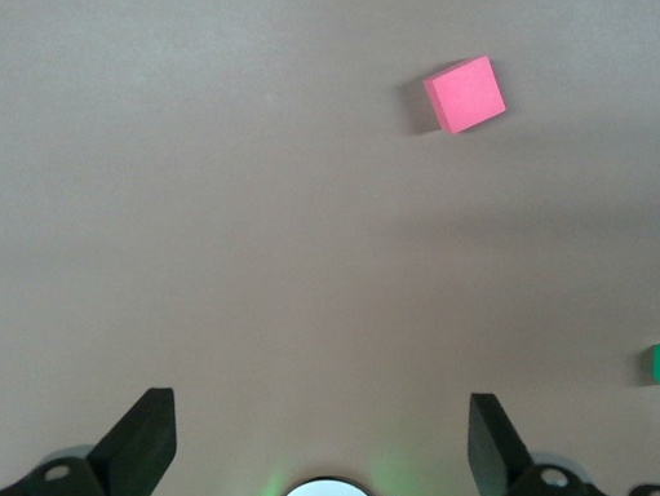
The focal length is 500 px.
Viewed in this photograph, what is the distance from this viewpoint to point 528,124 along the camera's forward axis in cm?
55.6

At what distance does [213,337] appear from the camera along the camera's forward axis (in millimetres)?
655

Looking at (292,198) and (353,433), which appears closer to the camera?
(292,198)

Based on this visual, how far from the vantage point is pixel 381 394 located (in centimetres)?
67.5

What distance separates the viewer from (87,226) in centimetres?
61.3

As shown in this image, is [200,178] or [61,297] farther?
[61,297]

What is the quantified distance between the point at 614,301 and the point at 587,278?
0.167ft

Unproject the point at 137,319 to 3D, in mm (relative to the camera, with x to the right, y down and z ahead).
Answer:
(-244, 91, 651)

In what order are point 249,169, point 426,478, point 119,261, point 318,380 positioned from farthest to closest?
point 426,478, point 318,380, point 119,261, point 249,169

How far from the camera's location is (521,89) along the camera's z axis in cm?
54.4

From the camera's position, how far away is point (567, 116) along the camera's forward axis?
0.552 meters

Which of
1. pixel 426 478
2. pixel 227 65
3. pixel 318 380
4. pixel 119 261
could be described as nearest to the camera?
pixel 227 65

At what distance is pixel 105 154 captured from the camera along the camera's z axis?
23.01 inches

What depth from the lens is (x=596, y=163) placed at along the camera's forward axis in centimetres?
56.7

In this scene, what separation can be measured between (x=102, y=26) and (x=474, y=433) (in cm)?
56.9

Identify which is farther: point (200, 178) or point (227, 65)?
point (200, 178)

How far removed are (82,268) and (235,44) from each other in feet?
1.086

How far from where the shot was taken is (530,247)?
60.3cm

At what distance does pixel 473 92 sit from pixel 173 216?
369mm

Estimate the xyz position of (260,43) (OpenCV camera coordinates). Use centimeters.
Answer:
(-7.5, -22.2, 53.9)

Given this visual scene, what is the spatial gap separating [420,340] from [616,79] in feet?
1.266

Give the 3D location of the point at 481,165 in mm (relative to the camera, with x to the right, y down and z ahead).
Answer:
(176, -96, 573)

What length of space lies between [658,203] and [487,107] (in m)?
0.267
